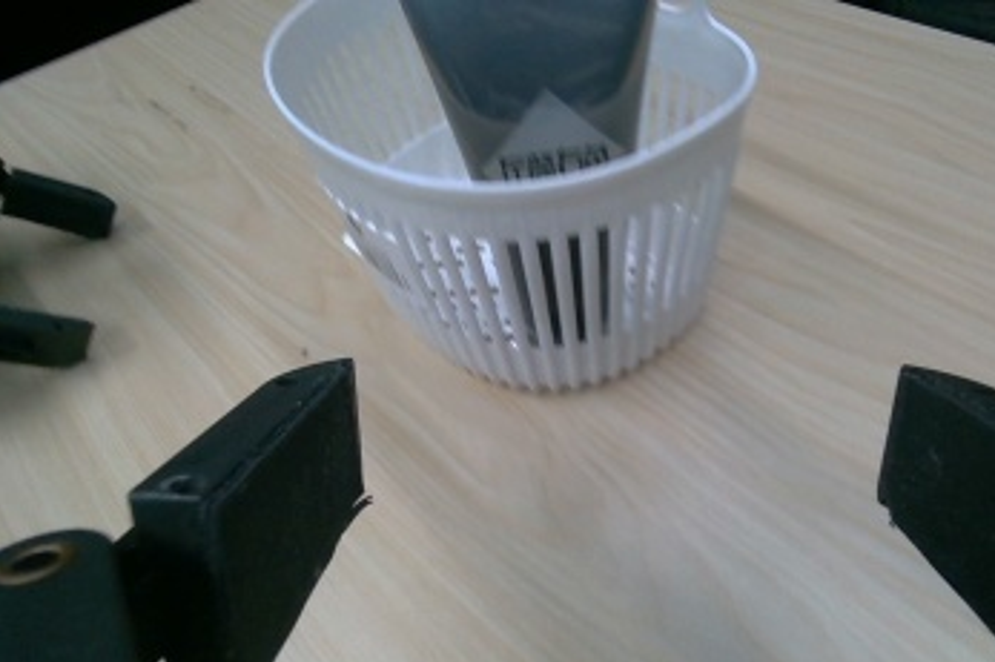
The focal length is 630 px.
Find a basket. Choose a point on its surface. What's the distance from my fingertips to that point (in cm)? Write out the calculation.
Where the fingertips would meet: at (607, 380), depth: about 11.2 cm
Basket: at (543, 273), depth: about 17.9 cm
Ahead = object depth - fingertip depth = 17.9 - 11.2 = 6.7 cm
Right of the fingertips: about -1.3 cm
Down from the fingertips: about -2.7 cm
Total distance = sqrt(ahead^2 + right^2 + down^2) = sqrt(6.7^2 + (-1.3)^2 + (-2.7)^2) = 7.3 cm
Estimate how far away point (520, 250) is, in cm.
16.7
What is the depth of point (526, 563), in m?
0.20
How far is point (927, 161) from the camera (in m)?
0.29
